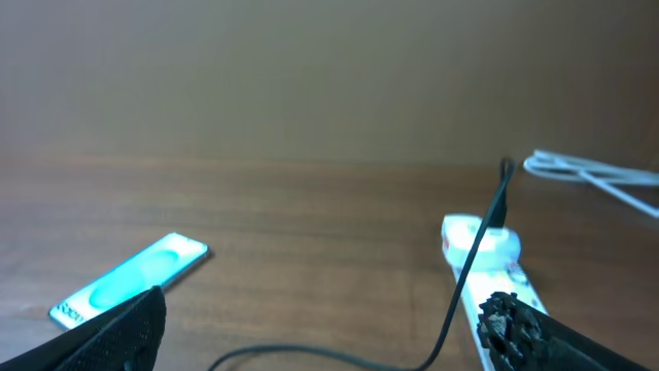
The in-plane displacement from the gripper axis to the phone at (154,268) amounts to 7.2 inches left and 6.1 inches down.
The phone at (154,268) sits 13.9 inches from the camera.
